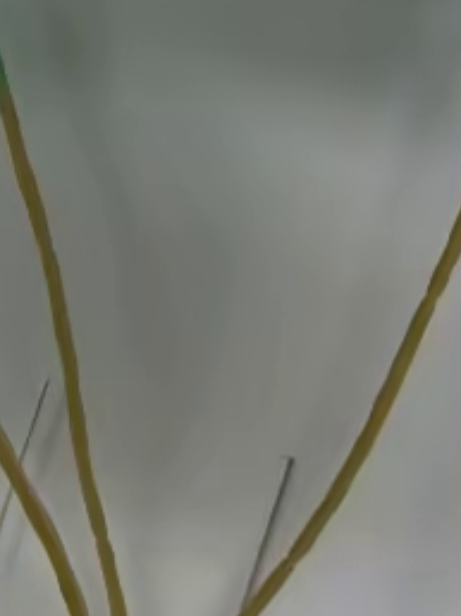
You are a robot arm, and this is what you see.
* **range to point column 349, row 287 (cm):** 19.4
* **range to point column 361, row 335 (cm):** 19.4
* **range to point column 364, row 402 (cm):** 19.5
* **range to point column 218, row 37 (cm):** 18.8
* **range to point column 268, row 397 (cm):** 19.1
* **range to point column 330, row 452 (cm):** 19.3
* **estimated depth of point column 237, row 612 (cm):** 18.9
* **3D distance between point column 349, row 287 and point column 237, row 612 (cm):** 6.8
